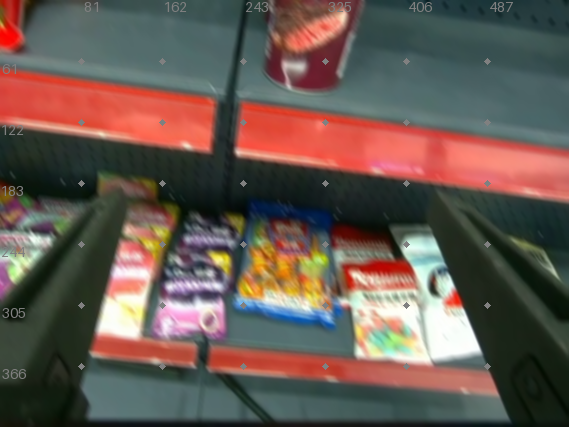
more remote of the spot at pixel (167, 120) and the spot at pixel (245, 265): The spot at pixel (245, 265)
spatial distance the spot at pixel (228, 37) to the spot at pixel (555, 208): 75.9 centimetres
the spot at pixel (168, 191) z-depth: 75.0 centimetres
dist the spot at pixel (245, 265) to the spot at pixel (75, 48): 42.6 centimetres
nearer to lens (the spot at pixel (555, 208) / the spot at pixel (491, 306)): The spot at pixel (491, 306)
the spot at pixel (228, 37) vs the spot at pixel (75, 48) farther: The spot at pixel (228, 37)
